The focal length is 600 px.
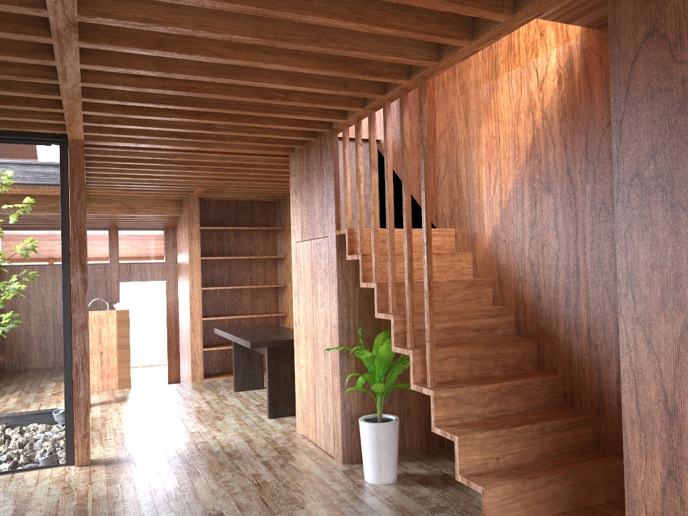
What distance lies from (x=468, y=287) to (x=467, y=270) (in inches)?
10.5

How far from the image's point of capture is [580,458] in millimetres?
2940

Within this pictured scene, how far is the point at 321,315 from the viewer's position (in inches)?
171

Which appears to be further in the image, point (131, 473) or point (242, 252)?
point (242, 252)

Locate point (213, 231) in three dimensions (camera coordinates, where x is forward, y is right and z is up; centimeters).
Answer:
(787, -185, 40)

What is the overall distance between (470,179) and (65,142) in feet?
9.39

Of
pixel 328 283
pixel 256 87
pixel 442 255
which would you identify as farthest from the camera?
pixel 328 283

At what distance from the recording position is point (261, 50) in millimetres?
2786

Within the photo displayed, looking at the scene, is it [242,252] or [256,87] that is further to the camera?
[242,252]

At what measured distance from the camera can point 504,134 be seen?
3.70 metres

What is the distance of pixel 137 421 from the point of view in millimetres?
5421

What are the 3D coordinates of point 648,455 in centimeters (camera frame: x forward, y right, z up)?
(181, 90, -59)

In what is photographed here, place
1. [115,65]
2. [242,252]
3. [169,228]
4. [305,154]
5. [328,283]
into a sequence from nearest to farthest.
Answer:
[115,65], [328,283], [305,154], [242,252], [169,228]

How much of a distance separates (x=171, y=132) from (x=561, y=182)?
8.75 feet

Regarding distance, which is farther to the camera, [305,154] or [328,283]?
[305,154]

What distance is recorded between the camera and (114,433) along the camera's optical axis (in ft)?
16.5

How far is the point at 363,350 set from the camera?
11.5 feet

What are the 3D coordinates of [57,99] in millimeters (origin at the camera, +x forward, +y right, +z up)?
(3443, -1713, 934)

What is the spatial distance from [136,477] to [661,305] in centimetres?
342

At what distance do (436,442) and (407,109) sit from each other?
7.98 ft

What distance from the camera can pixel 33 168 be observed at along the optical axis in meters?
5.97

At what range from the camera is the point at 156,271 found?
9.59 metres

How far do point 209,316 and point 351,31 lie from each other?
18.6ft
